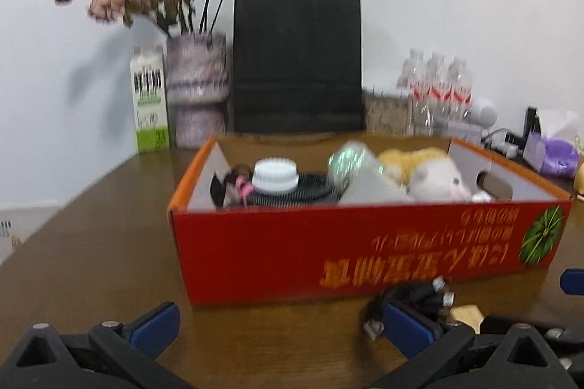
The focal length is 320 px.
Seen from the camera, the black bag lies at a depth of 23 in.
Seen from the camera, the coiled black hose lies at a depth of 11 in.
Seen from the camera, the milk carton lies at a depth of 24 in.
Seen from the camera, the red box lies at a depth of 8 in.
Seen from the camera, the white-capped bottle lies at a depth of 11 in.
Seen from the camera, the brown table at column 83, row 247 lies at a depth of 11 in.
